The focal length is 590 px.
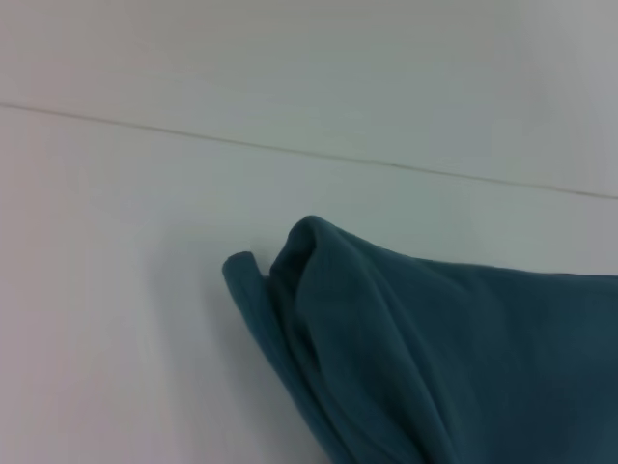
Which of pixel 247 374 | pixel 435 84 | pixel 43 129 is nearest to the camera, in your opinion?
pixel 247 374

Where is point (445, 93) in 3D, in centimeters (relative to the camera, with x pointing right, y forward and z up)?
(11.0, 45.7, 11.0)

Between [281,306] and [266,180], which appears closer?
[281,306]

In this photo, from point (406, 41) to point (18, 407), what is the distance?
404mm

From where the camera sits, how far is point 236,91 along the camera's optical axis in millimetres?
376

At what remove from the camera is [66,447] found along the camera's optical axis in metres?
0.21

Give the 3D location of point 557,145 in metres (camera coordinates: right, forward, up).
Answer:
(0.196, 0.457, 0.070)

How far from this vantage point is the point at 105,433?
8.60 inches

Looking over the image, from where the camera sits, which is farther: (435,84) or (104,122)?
(435,84)

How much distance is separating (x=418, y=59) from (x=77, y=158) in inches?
11.56

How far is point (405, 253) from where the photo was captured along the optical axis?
32.7cm

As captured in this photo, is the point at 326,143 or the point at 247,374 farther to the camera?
the point at 326,143

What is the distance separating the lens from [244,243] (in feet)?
0.97

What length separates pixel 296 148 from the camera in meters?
0.36

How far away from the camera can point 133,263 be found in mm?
269

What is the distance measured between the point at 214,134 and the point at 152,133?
0.04 m

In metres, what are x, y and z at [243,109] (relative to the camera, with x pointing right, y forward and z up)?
(-0.037, 0.367, 0.079)

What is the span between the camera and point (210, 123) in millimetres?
349

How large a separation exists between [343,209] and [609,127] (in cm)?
30.1

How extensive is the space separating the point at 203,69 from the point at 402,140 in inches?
5.48

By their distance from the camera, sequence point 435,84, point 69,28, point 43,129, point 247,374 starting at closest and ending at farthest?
point 247,374, point 43,129, point 69,28, point 435,84

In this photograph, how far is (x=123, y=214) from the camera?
28.6 cm
